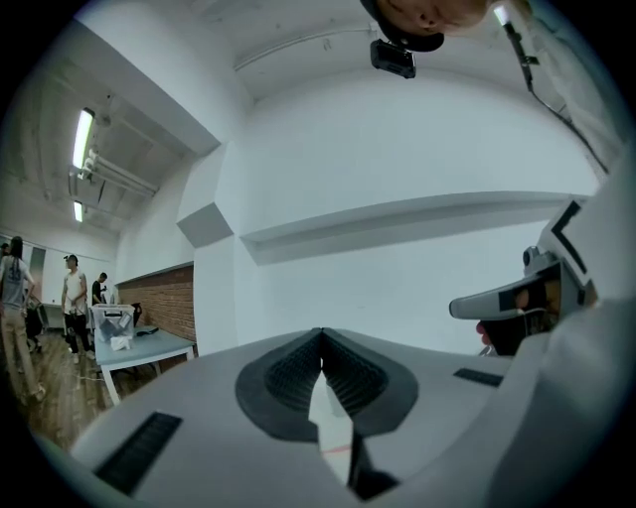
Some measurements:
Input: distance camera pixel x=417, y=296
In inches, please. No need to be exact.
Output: Around 24 in
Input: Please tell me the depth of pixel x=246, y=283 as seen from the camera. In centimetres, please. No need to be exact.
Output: Around 74 cm
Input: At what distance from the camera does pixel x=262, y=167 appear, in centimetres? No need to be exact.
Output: Around 77 cm
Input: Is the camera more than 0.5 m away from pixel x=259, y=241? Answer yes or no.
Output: Yes
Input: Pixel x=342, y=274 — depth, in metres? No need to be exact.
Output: Around 0.71 m
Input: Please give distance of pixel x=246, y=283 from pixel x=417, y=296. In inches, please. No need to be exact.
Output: Around 33 in
